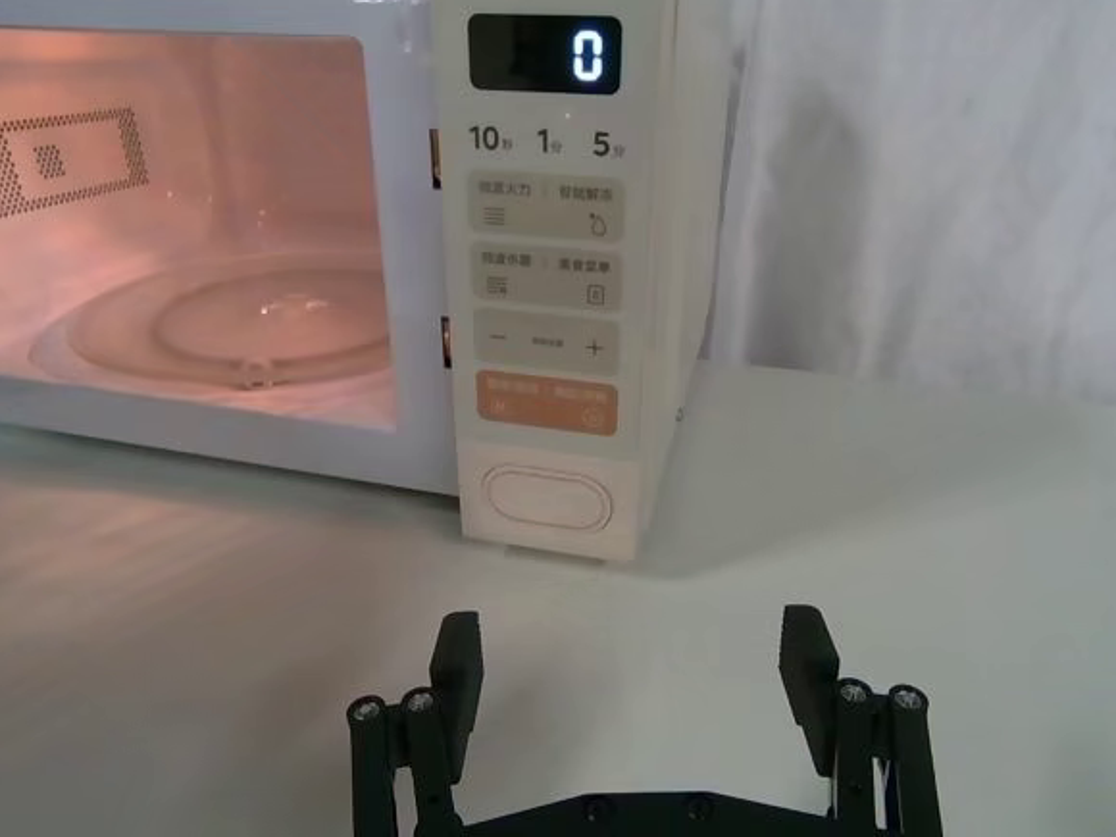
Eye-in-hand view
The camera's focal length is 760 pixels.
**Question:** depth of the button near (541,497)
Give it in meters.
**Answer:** 0.326m.

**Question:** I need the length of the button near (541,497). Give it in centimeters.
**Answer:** 5.7cm.

